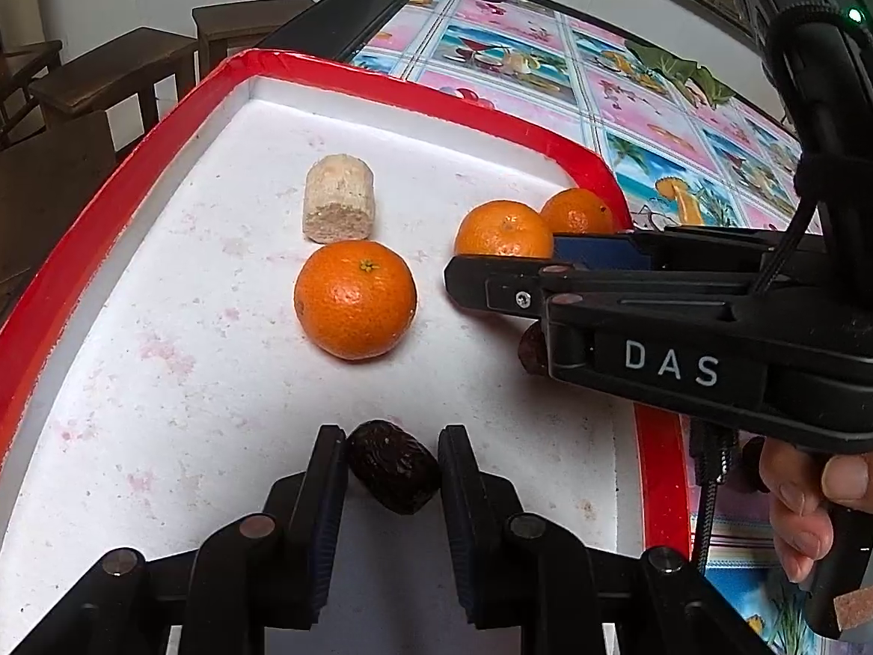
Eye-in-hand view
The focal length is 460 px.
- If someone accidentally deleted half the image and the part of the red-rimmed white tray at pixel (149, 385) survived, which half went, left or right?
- right
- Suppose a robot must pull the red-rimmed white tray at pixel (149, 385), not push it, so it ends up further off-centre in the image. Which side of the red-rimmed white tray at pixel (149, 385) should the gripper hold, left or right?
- left
